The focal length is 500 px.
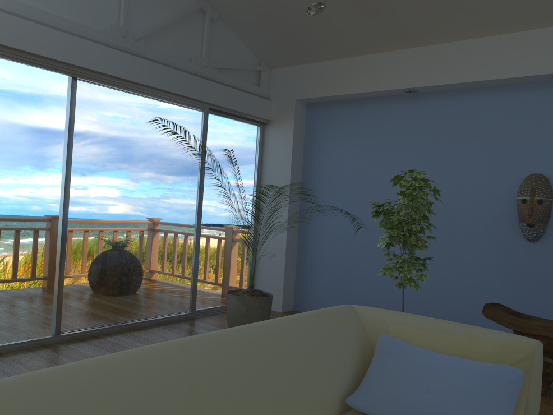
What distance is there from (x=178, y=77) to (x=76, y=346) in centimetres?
231

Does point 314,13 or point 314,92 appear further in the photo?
point 314,92

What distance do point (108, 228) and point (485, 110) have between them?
322 cm

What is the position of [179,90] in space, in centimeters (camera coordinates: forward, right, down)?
(430, -84, -101)

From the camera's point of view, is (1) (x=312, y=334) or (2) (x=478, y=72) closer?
(1) (x=312, y=334)

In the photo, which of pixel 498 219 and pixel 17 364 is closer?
pixel 17 364

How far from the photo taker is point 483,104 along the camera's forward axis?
163 inches

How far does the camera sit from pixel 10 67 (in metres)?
3.27

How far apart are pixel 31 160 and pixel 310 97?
268 cm

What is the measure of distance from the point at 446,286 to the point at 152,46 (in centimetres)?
322

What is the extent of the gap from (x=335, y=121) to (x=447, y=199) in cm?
141

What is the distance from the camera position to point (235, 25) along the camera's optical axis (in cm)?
479

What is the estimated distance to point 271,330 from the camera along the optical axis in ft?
5.89

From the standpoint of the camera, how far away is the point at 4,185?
3286 mm

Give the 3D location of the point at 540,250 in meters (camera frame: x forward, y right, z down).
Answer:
(3.84, 2.05, 0.33)

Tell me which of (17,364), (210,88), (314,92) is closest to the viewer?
(17,364)

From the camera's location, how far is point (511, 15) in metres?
3.68

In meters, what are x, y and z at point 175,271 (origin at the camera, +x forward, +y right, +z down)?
(4.46, -0.91, 0.57)

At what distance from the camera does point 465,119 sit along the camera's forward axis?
424cm

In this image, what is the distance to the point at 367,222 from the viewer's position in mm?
4778

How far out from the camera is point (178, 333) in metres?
4.06

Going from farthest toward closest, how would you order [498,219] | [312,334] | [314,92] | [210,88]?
[314,92] → [210,88] → [498,219] → [312,334]

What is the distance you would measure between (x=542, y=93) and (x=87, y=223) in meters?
3.65
